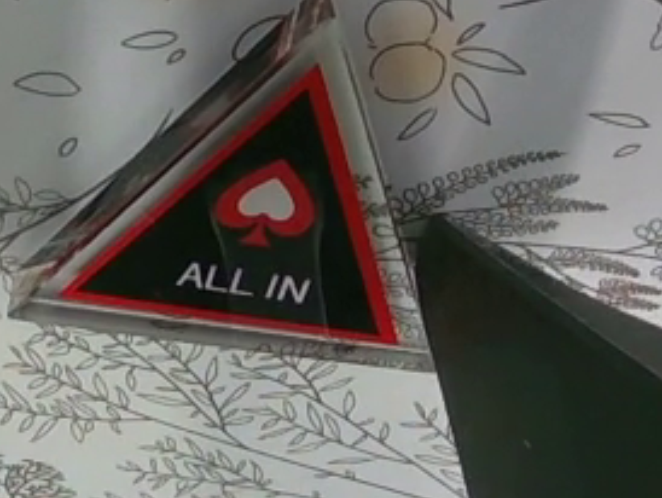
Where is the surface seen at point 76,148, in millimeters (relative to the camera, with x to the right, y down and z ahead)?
(-38, -15, 136)

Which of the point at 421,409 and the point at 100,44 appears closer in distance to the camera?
the point at 100,44

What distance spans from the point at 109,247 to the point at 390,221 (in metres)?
0.04

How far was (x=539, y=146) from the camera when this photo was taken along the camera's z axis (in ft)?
0.48

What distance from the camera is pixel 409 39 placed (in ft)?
0.43

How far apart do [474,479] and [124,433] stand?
7.8 cm

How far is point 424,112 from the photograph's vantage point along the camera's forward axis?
0.459 feet

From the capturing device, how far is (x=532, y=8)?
0.13 m

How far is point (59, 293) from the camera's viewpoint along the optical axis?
146 mm

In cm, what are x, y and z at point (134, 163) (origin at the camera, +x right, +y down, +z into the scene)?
(-2.9, -1.3, 13.8)

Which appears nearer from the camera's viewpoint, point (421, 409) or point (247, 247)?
point (247, 247)

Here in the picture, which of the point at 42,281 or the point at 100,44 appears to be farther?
the point at 42,281

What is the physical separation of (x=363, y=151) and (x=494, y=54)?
2.2cm

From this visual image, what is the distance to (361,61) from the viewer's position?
5.21 inches

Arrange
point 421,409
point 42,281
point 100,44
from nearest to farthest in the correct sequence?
point 100,44 → point 42,281 → point 421,409

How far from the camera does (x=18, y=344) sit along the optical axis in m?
0.16

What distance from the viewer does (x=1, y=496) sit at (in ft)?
0.63

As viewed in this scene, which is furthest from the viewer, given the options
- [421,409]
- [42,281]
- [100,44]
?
[421,409]

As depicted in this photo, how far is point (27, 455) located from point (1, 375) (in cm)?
2.4

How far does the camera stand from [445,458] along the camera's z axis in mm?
199

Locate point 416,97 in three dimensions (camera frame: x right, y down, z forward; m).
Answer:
(0.012, -0.022, 0.138)

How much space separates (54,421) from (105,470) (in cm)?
1.8

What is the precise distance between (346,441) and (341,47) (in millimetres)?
91
